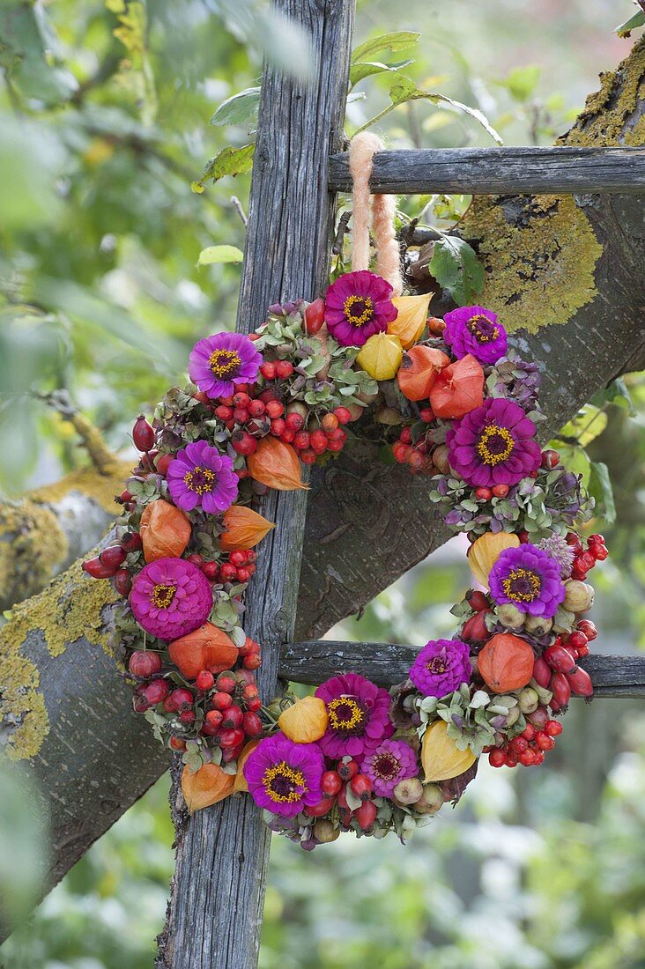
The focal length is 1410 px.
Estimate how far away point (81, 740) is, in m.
1.17
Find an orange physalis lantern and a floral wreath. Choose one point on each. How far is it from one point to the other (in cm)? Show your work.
Orange physalis lantern: at (203, 651), depth ≈ 105.5 cm
Floral wreath: at (219, 538), depth ≈ 108.7 cm
Gap across the image ≈ 8.4 cm
Depth gap = 108.7 − 105.5 = 3.2 cm
Distance = √(gap across the image² + depth gap²) = √(8.4² + 3.2²) = 9.0 cm
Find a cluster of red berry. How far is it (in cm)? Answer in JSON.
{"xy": [278, 418], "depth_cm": 107.4}
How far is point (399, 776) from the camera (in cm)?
103.3
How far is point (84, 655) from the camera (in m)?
1.17
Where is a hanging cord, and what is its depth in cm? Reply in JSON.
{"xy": [373, 215], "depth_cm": 111.2}
